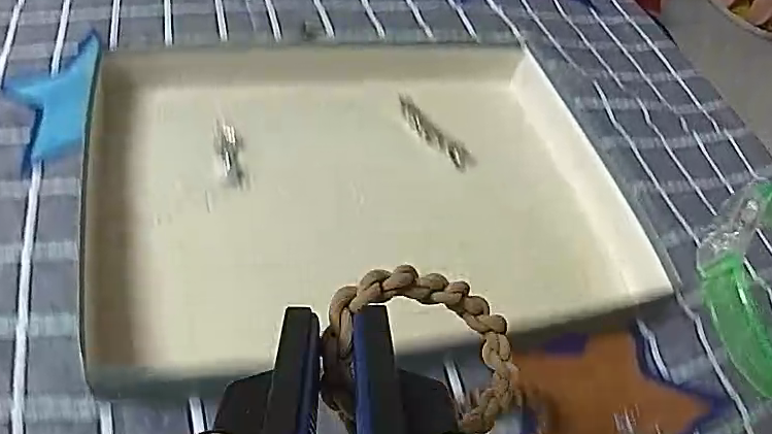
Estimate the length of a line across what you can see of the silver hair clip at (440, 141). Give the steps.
Real size ≈ 5.9 cm
Endpoints: (400, 105), (468, 165)
Size in pixels = √((468 - 400)² + (165 - 105)²) = 91 px
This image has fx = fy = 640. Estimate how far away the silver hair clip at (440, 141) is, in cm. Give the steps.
Depth = focal length × real size / size in pixels = 640 × 5.9 / 91 = 41.5 cm
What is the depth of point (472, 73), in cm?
43.5
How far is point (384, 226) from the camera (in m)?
0.336
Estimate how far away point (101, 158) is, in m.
0.328
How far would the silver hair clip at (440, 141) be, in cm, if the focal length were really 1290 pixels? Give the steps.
Depth = focal length × real size / size in pixels = 1290 × 5.9 / 91 = 83.6 cm
